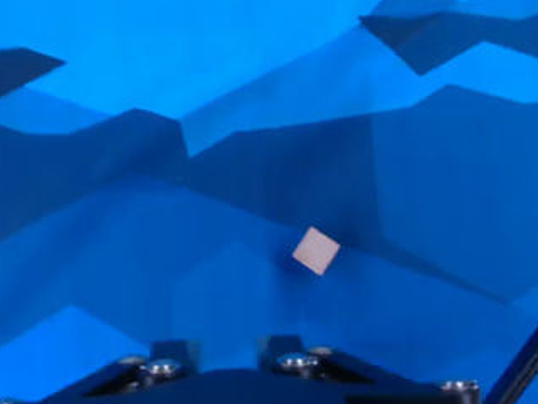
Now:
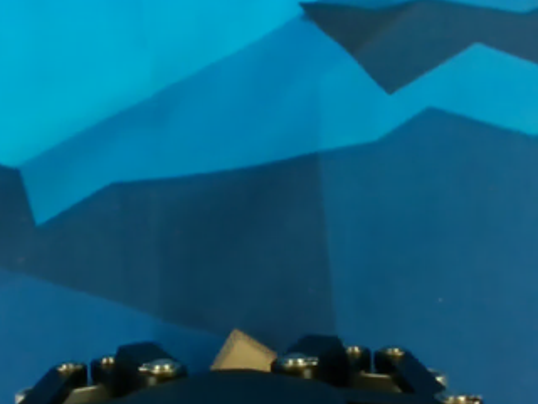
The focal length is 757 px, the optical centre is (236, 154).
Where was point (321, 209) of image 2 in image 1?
[374, 151]
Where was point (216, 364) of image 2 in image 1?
[301, 248]
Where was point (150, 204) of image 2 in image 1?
[260, 145]
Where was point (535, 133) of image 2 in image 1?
[526, 101]
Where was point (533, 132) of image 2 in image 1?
[525, 100]
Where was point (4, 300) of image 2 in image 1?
[169, 203]
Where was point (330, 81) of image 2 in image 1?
[380, 66]
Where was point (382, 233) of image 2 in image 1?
[416, 167]
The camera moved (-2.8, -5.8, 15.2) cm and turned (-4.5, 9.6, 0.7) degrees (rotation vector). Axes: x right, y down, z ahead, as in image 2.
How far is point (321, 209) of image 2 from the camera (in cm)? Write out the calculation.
Match in image 1: (374, 151)
Lens distortion: small
With the camera's turn undone = (374, 151) rotated by (4.5, -9.6, -0.7) degrees = (245, 91)
Parallax in y = 91 - 209 = -118 px
Pixels from centre = 91 - 154 = -63 px
Depth = (focal length * move down - pixels from centre * move ahead) / parallax = (757 * (-5.8) - (-63) * 15.2) / (-118) = (-4390.6 - (-957.6)) / (-118) = -3433 / (-118) = 29.1 cm
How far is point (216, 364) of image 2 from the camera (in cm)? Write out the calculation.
Match in image 1: (301, 248)
Lens distortion: small
With the camera's turn undone = (301, 248) rotated by (4.5, -9.6, -0.7) degrees = (175, 188)
Parallax in y = 188 - 364 = -176 px
Pixels from centre = 188 - 154 = 34 px
Depth = (focal length * move down - pixels from centre * move ahead) / parallax = (757 * (-5.8) - 34 * 15.2) / (-176) = (-4390.6 - 516.8) / (-176) = -4907.4 / (-176) = 27.9 cm
